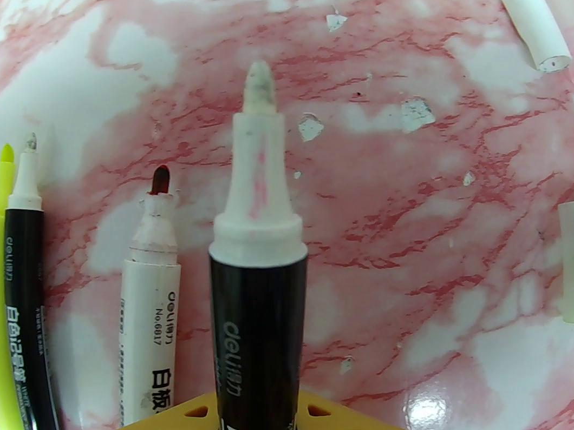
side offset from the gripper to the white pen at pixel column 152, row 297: Left 2.0 cm.
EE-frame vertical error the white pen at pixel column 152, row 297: Up 2.7 cm.
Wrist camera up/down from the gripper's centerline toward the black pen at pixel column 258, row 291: Up.
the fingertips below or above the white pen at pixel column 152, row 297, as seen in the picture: Below.
